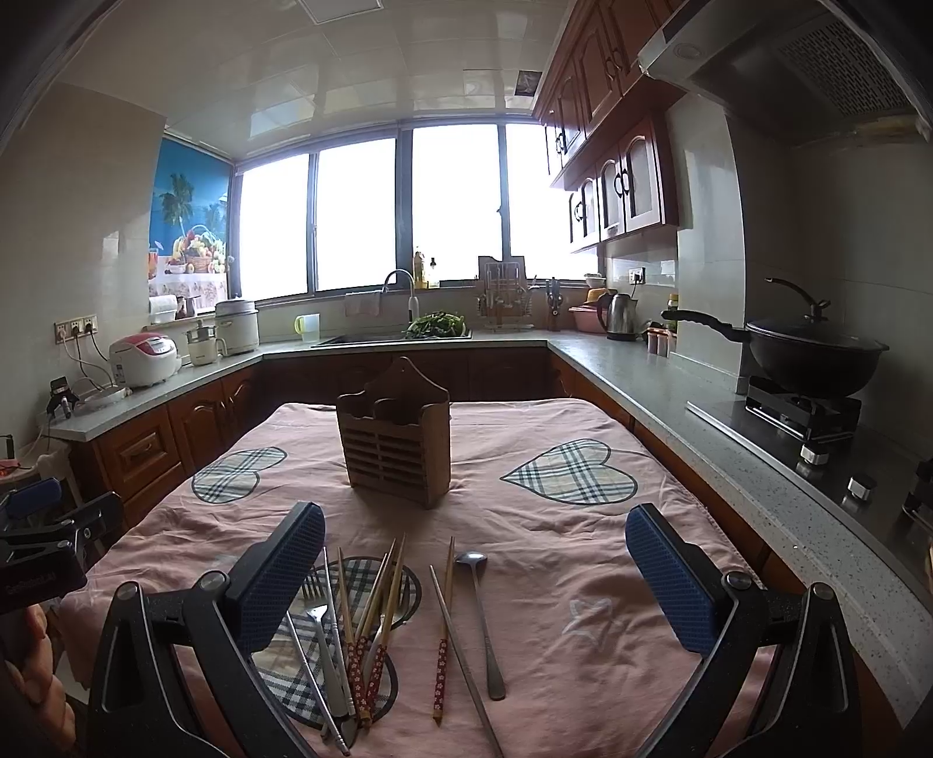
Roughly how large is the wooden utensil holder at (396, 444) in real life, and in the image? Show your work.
True span ≈ 19.0 cm
Edges: (392, 362), (394, 495)
Span in the image = sqrt((394 - 392)^2 + (495 - 362)^2) = 133 px
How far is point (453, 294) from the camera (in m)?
2.076
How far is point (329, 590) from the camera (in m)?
0.305
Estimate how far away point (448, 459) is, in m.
0.499
